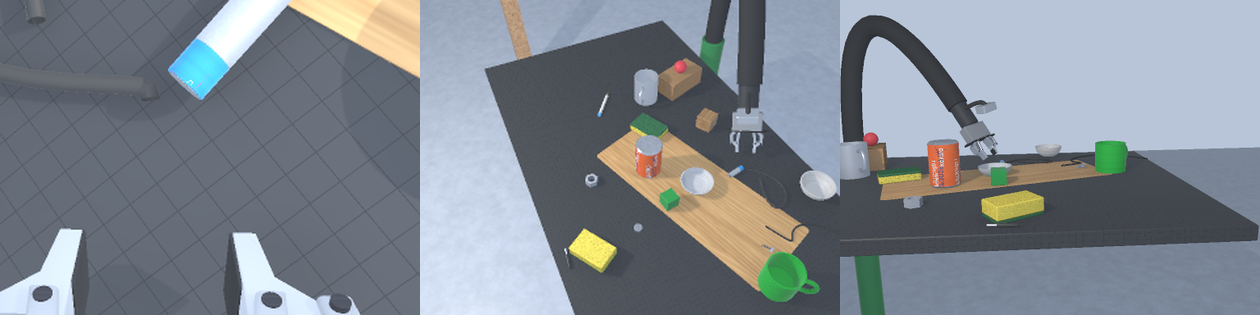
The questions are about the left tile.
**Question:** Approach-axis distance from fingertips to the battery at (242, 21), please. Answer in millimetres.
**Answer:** 41

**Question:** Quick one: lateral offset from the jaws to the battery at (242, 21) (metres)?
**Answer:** right by 0.024

